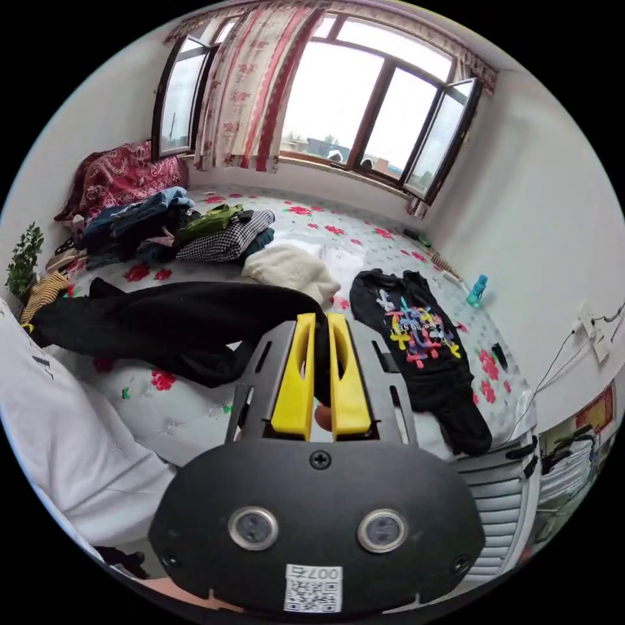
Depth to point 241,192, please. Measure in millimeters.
around 1426 mm

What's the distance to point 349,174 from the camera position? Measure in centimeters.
around 135.5 cm

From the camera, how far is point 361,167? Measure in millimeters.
around 1482 mm

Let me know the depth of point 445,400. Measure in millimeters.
around 479 mm

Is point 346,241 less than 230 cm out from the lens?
yep

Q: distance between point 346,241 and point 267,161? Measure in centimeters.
around 110.0 cm

